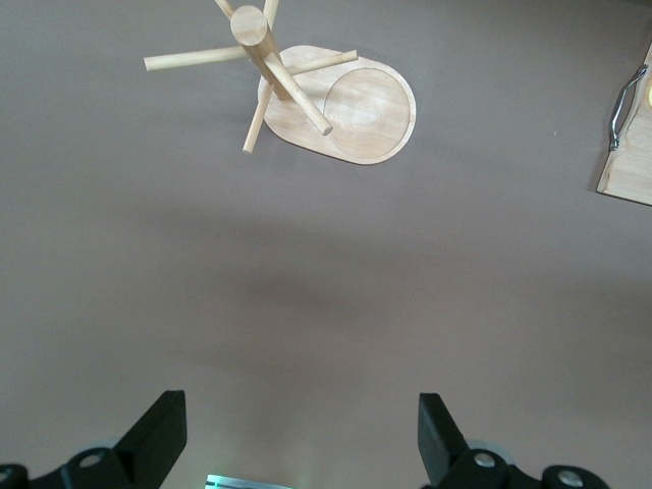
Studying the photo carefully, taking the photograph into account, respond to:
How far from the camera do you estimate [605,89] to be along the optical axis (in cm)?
54.8

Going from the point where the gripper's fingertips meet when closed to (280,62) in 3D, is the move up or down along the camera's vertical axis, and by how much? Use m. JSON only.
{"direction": "up", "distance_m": 0.205}

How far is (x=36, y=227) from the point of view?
56.7 centimetres

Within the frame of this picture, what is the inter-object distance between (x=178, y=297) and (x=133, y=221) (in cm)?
13.1

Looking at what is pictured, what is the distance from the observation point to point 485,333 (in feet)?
2.09

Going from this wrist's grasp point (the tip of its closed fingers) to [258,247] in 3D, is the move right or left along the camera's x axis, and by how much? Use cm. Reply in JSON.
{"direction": "left", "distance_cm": 9.5}

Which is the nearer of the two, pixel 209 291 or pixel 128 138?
pixel 128 138

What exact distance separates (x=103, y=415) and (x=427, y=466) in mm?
685

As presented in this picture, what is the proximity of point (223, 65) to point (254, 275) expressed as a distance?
29.6 centimetres

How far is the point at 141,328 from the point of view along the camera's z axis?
24.11 inches

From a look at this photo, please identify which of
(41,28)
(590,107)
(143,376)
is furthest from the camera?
(143,376)

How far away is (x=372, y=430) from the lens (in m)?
0.67

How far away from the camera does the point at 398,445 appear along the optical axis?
2.245 feet

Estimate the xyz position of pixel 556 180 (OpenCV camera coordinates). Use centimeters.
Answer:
(33.6, -10.0, 57.8)

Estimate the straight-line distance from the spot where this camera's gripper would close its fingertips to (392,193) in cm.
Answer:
44.6

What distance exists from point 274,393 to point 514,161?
1.702ft

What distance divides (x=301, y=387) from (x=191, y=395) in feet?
0.59

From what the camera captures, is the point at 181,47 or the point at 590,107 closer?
the point at 181,47

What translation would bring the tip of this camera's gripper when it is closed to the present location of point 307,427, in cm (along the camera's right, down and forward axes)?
(-2.7, 24.1, 50.4)

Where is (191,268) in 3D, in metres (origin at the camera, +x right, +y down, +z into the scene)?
(-0.207, 0.029, 0.591)

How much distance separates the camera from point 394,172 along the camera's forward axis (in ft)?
1.86

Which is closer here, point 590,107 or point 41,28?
point 41,28

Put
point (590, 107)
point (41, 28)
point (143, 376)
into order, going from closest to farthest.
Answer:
point (41, 28) < point (590, 107) < point (143, 376)

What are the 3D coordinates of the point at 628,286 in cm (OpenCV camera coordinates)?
(47.8, 6.1, 62.5)

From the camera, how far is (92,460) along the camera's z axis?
0.10 metres

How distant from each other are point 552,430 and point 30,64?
3.219 feet

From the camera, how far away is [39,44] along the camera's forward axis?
509mm
